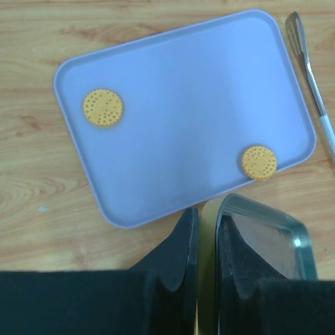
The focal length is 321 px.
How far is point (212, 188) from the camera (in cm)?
42.8
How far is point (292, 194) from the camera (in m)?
0.46
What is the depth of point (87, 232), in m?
0.40
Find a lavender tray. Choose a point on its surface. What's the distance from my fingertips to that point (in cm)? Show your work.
Where the fingertips would meet: at (209, 219), depth: about 14.9 cm
Lavender tray: at (187, 94), depth: about 42.4 cm
Ahead = object depth - fingertip depth = 42.4 - 14.9 = 27.5 cm
Right of the fingertips: about -3.0 cm
Down from the fingertips: about -13.1 cm
Straight-line distance = sqrt(ahead^2 + right^2 + down^2) = sqrt(27.5^2 + (-3.0)^2 + (-13.1)^2) = 30.6 cm
